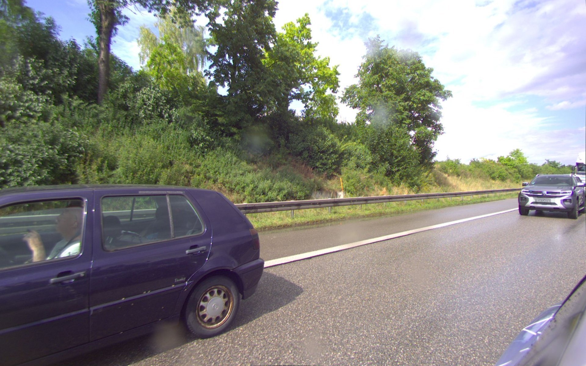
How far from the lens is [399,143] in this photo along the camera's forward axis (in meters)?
21.8

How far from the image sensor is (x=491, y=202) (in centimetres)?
2016

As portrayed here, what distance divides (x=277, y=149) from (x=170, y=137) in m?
6.29

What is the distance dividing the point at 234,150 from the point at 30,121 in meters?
7.62

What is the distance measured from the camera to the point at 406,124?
23550 millimetres

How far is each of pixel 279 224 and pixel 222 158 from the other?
561 cm

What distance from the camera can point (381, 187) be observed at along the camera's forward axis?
2016cm

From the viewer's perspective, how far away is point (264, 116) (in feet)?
59.6

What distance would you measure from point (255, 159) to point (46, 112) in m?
8.51

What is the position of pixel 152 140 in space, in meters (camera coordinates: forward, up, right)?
(11.16, 1.39, -5.02)

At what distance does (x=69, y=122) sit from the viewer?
11.0m

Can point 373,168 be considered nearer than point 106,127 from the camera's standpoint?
No

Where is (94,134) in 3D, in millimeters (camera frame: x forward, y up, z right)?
(11173, 1598, -7167)

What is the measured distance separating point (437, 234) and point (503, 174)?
5813cm

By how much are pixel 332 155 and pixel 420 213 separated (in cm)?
679

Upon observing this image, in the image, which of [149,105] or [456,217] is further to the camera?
[149,105]

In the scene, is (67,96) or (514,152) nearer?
(67,96)

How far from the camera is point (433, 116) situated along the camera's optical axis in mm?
26249

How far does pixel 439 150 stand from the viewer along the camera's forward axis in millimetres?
31098

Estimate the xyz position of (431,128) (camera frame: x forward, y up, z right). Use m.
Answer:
(26.20, 4.26, 12.34)

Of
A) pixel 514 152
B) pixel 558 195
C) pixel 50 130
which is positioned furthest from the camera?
pixel 514 152

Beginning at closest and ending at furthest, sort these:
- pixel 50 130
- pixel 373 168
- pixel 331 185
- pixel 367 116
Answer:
pixel 50 130 → pixel 331 185 → pixel 373 168 → pixel 367 116

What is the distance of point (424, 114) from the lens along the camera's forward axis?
87.0 feet
